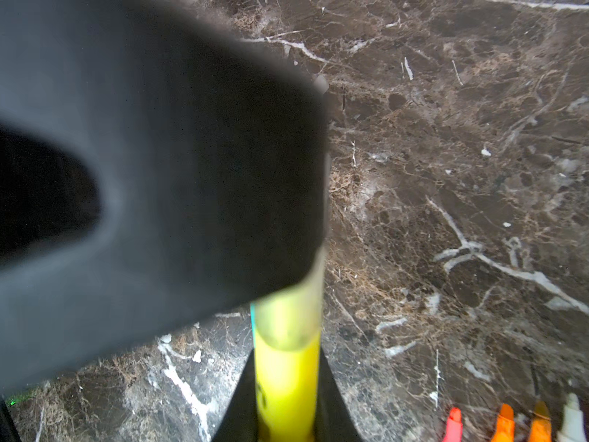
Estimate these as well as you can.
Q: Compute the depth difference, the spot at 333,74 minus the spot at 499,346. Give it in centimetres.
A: 9.0 cm
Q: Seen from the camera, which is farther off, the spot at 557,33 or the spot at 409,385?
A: the spot at 557,33
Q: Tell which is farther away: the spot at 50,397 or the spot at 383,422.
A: the spot at 50,397
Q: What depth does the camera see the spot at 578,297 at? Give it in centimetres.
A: 17.0 cm
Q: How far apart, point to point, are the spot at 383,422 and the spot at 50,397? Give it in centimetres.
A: 33.7 cm
